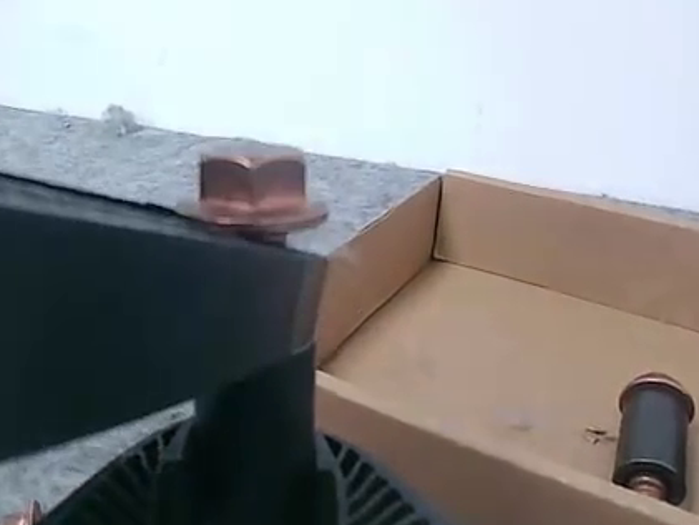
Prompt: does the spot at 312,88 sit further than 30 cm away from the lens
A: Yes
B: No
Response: A

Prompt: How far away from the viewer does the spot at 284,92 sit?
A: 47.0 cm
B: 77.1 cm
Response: A

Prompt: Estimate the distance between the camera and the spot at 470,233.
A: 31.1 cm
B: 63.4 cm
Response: A

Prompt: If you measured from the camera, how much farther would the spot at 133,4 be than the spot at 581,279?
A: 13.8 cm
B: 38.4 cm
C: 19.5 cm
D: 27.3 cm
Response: C

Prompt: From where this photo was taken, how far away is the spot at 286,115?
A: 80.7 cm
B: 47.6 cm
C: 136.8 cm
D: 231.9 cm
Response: B

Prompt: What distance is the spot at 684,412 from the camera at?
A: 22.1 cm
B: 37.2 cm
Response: A

